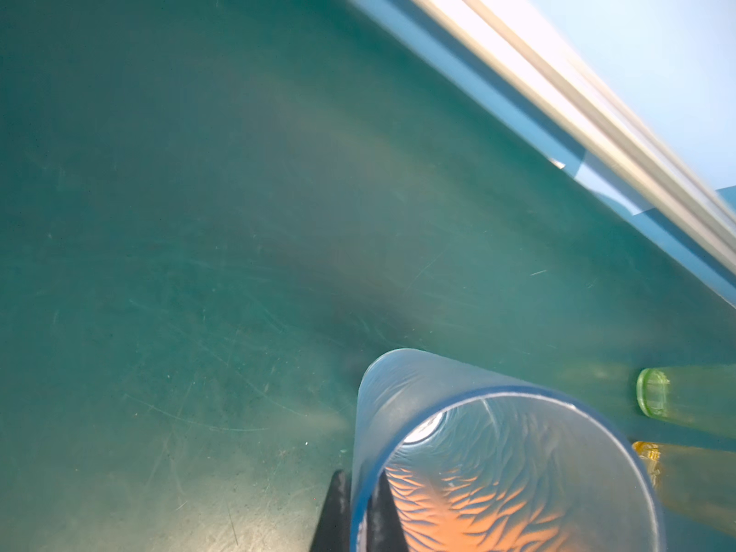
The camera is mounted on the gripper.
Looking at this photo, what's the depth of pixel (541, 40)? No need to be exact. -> About 26 centimetres from the camera.
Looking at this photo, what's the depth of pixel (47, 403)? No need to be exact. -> About 15 centimetres from the camera.
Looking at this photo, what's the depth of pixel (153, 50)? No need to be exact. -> About 21 centimetres from the camera.
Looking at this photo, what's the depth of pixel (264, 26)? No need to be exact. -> About 25 centimetres from the camera.
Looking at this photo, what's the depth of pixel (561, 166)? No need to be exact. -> About 40 centimetres from the camera.
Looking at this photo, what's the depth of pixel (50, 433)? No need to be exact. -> About 15 centimetres from the camera.
